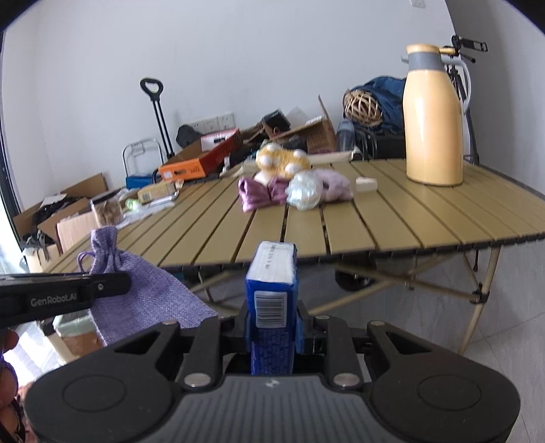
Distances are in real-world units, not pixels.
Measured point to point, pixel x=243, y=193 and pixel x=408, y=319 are 69 cm apart.
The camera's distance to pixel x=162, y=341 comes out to 7 cm.
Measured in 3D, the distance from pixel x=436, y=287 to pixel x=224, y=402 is 45 cm.
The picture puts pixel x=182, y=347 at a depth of 8 cm.
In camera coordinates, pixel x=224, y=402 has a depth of 5 cm.
